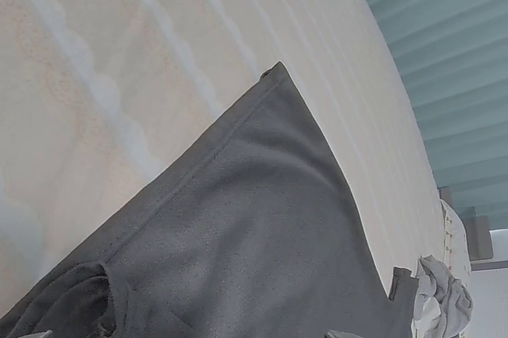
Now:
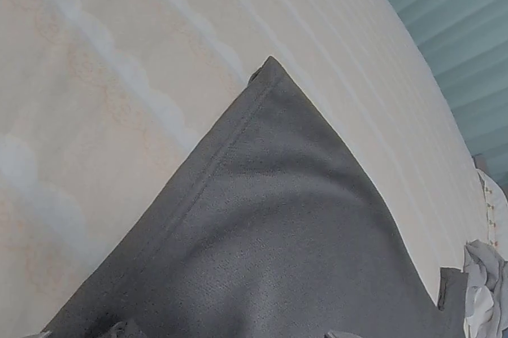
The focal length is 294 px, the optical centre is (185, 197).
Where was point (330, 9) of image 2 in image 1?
[329, 33]
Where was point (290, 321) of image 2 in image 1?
[274, 257]
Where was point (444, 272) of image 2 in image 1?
[397, 271]
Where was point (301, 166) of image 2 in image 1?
[291, 147]
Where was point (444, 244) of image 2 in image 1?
[399, 247]
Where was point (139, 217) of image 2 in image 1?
[182, 153]
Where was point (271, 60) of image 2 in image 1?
[279, 64]
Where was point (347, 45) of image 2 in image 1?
[338, 65]
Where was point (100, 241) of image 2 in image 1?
[156, 163]
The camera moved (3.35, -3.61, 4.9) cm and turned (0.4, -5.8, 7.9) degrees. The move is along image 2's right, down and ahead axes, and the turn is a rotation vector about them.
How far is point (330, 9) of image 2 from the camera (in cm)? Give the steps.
In image 1: (329, 33)
Lens distortion: too large to triangulate
Depth by eye ~ 35.3 cm
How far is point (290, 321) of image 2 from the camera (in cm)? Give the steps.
In image 1: (274, 257)
Lens distortion: too large to triangulate
Depth by eye ~ 15.6 cm
